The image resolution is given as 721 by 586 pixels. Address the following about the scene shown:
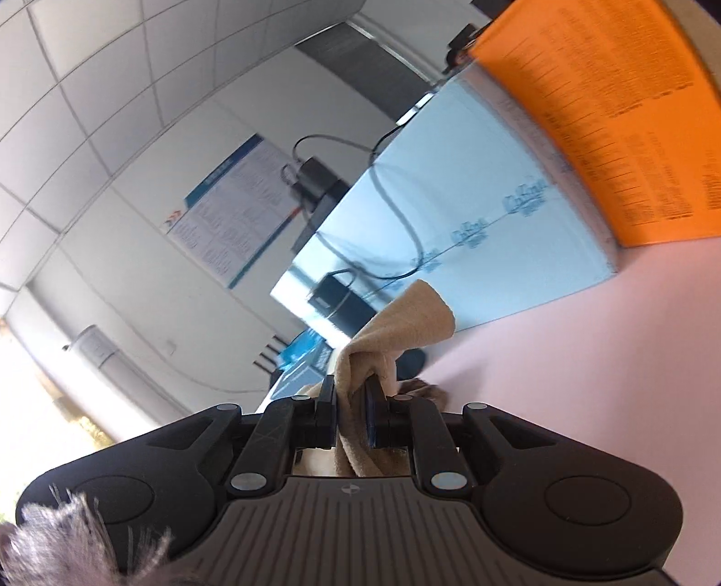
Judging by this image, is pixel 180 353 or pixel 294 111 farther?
pixel 294 111

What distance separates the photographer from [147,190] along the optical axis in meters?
2.220

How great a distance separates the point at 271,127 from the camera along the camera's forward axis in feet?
8.789

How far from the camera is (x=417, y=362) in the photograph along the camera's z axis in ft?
1.665

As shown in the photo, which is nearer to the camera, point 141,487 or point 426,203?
point 141,487

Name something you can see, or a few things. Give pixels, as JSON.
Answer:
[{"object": "beige shirt", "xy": [404, 325]}]

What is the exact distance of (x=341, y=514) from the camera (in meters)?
0.048

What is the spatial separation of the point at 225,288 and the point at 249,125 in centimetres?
144.8

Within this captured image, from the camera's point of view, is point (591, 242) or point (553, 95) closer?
point (553, 95)

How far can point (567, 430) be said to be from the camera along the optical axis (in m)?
0.226

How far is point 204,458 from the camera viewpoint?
6.0cm

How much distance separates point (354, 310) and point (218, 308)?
206.5 centimetres

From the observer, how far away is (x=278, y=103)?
8.967ft

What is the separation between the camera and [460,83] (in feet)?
0.812

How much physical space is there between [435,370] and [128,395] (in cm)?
188.8

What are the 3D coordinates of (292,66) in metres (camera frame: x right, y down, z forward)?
(-0.662, -2.290, 2.847)

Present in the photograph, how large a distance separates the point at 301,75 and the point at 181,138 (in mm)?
1354

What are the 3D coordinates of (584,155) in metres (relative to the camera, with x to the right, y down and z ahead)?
(0.219, -0.135, 0.262)
